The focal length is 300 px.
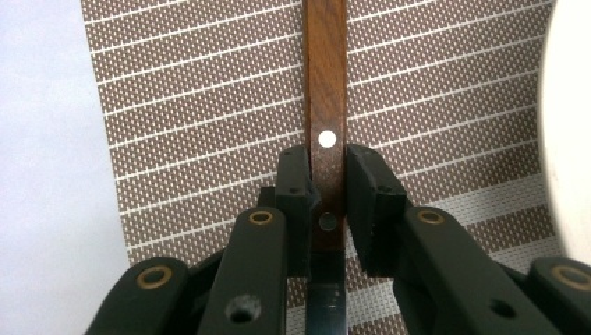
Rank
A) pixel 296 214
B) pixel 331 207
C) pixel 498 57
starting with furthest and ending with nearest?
1. pixel 498 57
2. pixel 331 207
3. pixel 296 214

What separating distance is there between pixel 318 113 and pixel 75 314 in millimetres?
112

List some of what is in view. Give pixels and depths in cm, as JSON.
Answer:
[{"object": "knife", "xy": [325, 84], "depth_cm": 9.5}]

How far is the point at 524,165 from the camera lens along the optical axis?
0.364 ft

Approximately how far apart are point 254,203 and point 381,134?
0.054 meters

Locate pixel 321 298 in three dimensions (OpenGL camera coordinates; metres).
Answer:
(0.008, -0.039, -0.089)

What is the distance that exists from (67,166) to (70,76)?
37mm

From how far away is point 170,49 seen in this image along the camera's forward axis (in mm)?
120

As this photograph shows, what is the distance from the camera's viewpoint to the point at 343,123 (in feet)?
0.311

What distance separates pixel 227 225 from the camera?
0.364 feet

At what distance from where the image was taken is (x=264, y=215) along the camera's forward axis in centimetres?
7.3

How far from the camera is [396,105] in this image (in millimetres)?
115

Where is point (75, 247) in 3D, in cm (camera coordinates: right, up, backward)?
(-8.1, -3.0, -11.1)

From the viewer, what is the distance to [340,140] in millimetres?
95

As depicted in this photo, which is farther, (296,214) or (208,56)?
(208,56)

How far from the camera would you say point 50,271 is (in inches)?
4.35

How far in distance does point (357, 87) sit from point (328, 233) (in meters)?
0.057

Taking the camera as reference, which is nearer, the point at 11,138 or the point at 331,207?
the point at 331,207
